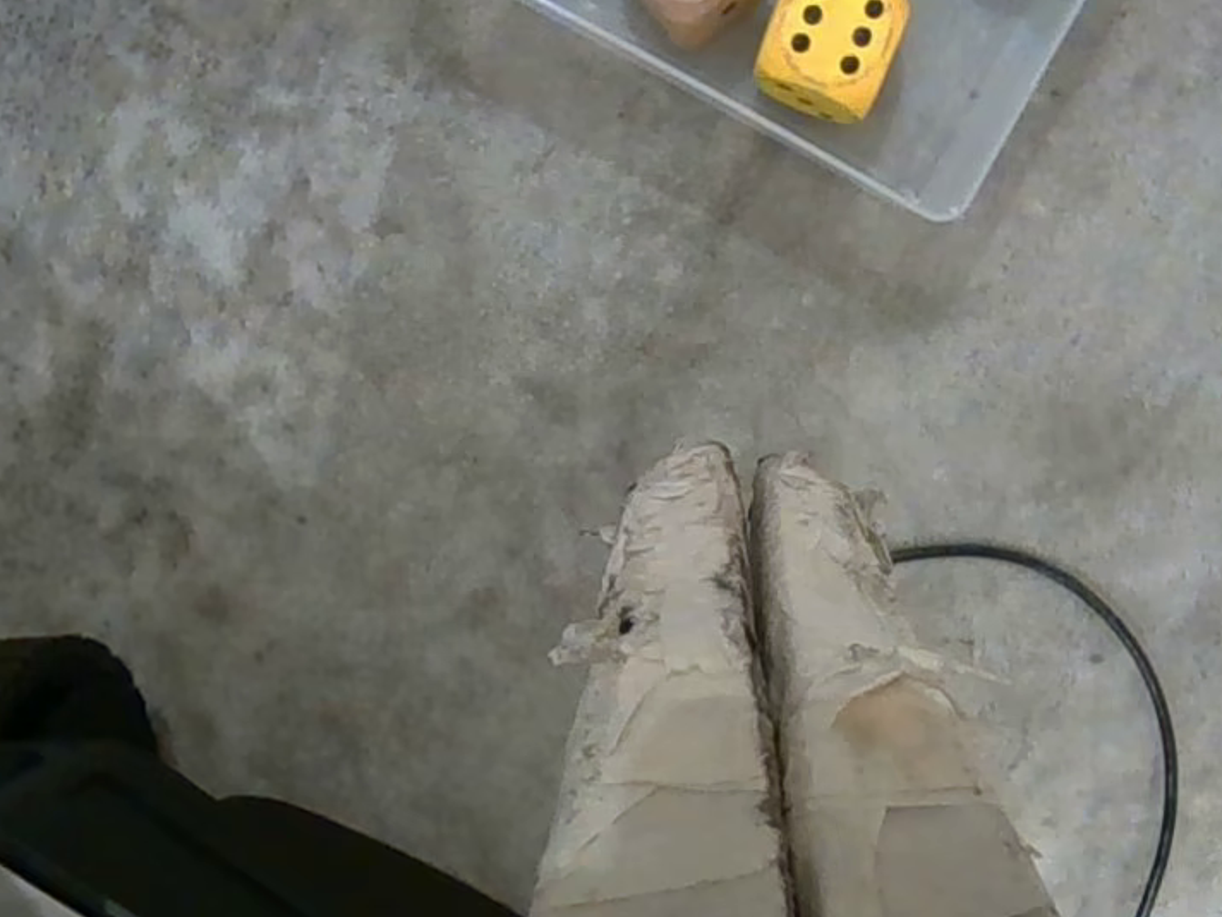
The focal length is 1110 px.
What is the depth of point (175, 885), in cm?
34.9
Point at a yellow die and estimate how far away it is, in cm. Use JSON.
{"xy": [831, 35], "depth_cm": 43.0}
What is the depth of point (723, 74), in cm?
48.2
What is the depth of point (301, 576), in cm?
54.9
